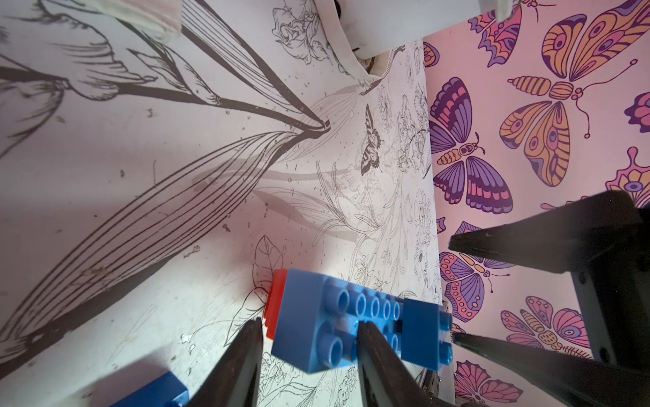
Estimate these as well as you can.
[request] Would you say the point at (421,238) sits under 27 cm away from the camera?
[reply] No.
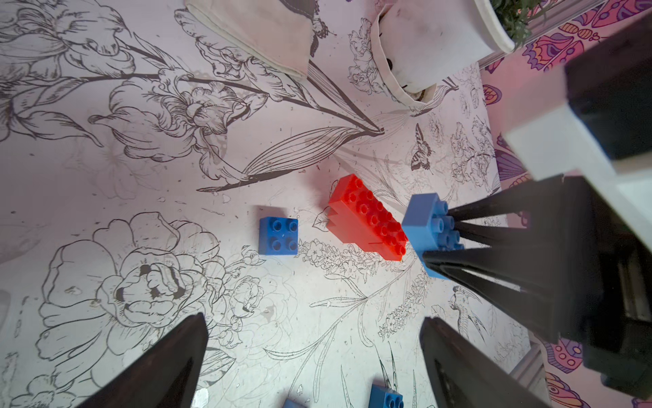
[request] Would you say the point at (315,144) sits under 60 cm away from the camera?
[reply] Yes.
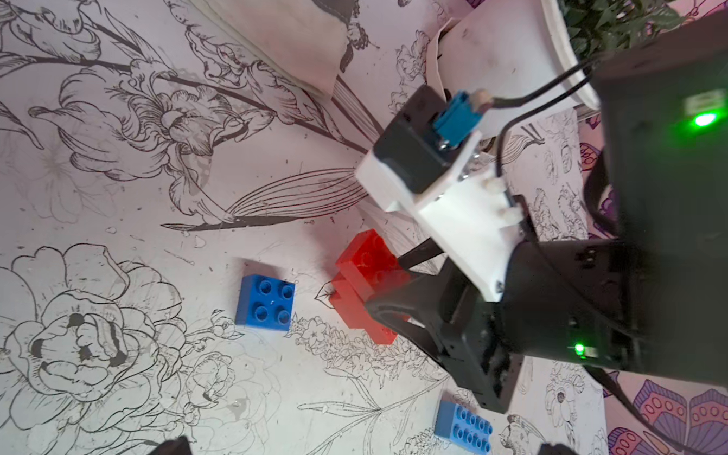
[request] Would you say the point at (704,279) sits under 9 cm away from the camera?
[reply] No.
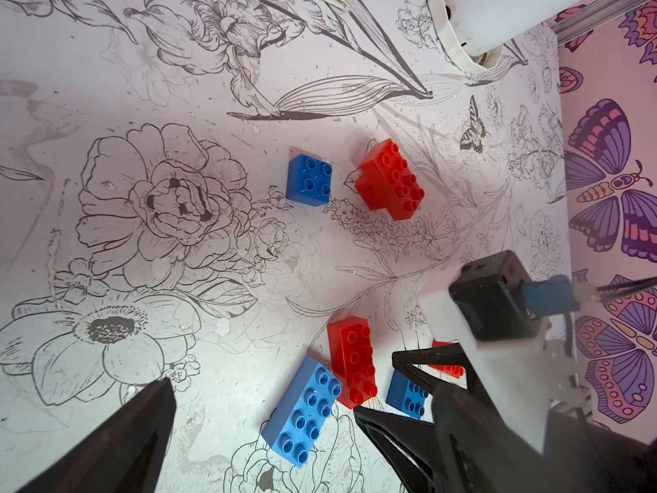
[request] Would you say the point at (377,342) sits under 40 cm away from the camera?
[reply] Yes.
